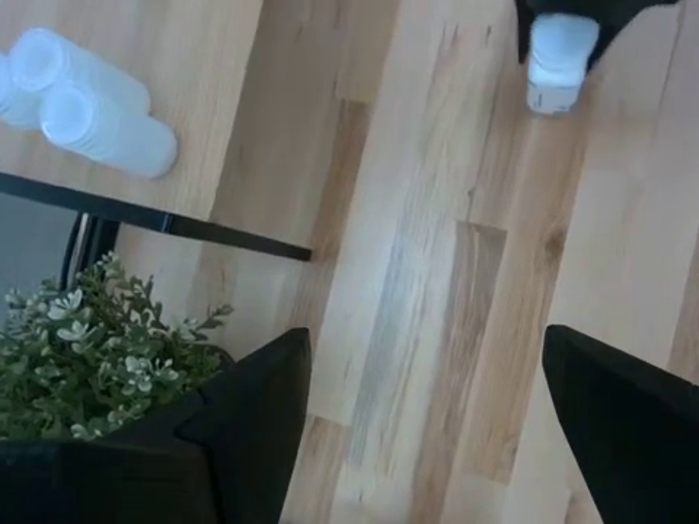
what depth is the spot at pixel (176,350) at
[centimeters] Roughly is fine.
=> Estimated at 30 centimeters.
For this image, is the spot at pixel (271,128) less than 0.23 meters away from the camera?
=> no
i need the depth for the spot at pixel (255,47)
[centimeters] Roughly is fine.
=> 28 centimeters.
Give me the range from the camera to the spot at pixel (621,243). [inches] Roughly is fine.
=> The camera is 13 inches from the spot at pixel (621,243).
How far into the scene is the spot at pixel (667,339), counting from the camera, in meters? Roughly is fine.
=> Estimated at 0.32 meters.
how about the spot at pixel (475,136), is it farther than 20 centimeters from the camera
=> yes
